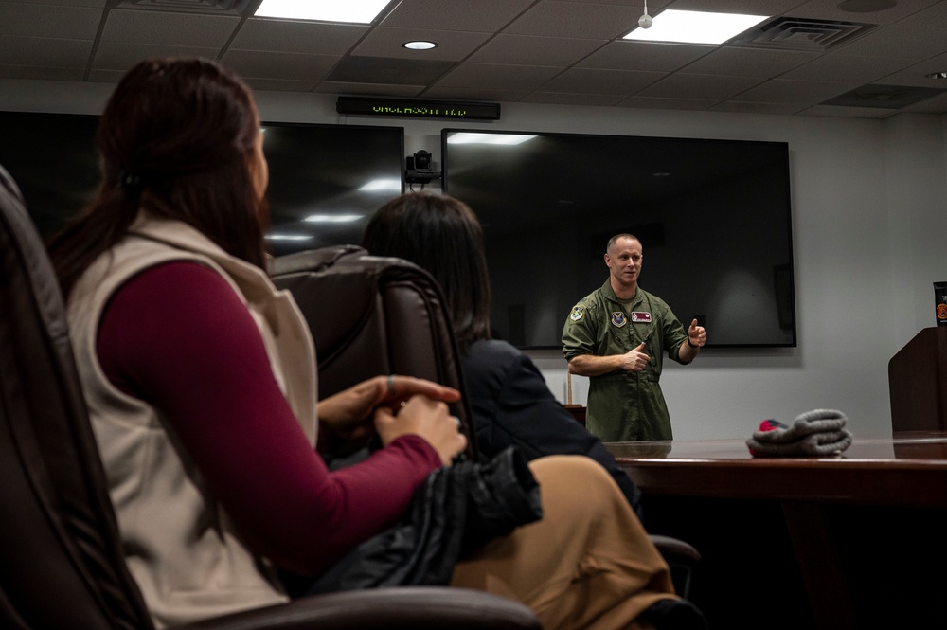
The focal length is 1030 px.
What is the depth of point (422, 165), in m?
6.20
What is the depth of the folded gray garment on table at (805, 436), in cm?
222.1
